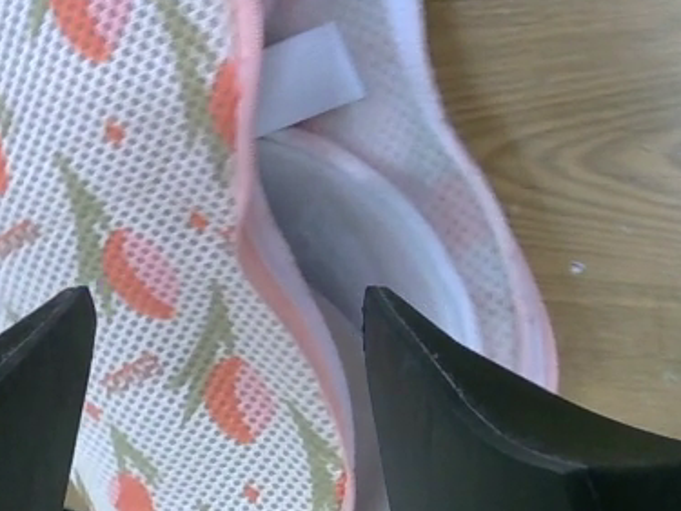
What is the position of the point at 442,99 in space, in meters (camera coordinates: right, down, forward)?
(0.028, -0.044, 0.203)

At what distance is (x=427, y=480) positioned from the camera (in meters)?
0.097

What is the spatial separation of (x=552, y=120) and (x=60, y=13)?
0.131 m

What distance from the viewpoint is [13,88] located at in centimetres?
17.7

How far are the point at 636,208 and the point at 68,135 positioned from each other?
153mm

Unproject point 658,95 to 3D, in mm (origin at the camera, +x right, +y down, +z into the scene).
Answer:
(79, -40, 187)

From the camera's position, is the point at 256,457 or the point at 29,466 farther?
the point at 256,457

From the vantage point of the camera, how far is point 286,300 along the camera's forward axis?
188mm

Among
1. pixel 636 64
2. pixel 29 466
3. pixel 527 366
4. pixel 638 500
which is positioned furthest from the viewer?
pixel 527 366

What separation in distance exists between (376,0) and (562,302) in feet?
0.343

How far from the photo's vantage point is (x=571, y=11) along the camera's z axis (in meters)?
0.183

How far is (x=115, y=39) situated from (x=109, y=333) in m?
0.086

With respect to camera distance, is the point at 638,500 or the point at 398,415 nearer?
the point at 638,500

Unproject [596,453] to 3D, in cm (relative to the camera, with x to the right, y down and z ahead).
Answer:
(2.2, 1.7, 6.7)

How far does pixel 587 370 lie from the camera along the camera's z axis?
0.754 feet

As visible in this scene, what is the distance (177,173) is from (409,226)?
0.212ft

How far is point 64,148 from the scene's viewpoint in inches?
7.14

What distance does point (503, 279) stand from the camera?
0.200 meters

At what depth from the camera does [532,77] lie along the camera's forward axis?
0.634ft

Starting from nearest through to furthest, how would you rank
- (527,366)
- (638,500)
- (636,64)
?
(638,500) → (636,64) → (527,366)

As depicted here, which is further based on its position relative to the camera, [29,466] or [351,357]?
[351,357]

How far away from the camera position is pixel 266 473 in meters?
0.217

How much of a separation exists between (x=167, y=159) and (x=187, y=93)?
0.019 metres
